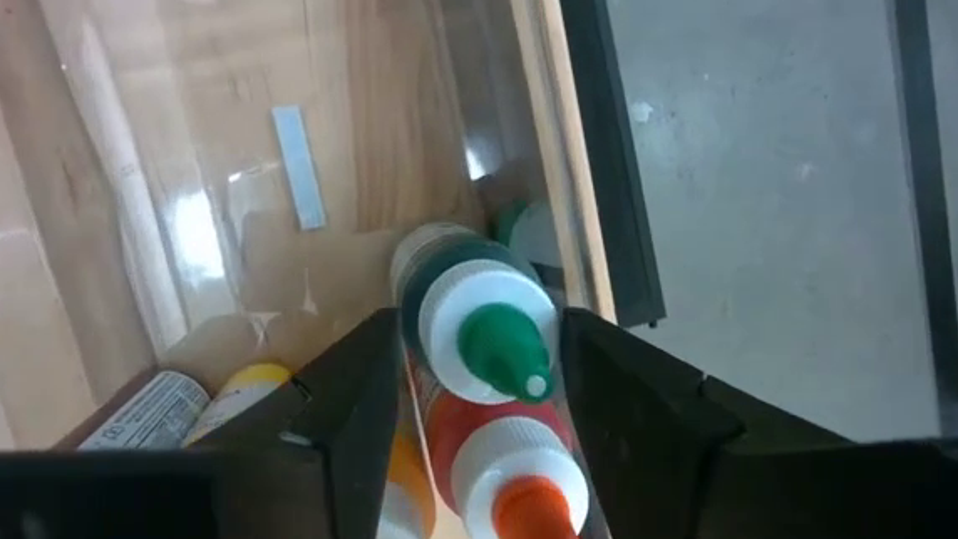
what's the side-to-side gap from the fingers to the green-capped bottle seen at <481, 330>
Left 3 millimeters.
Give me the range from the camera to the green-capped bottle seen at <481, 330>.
101 millimeters.
